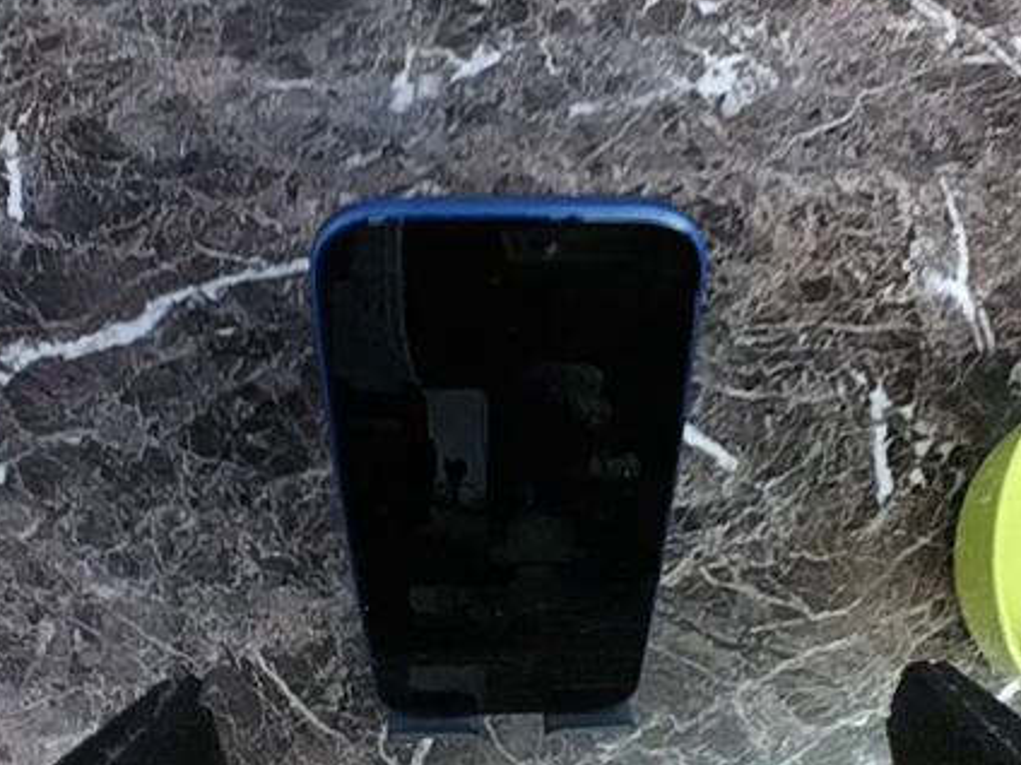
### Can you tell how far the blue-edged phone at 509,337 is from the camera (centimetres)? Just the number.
15.2

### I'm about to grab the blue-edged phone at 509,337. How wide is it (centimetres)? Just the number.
6.9

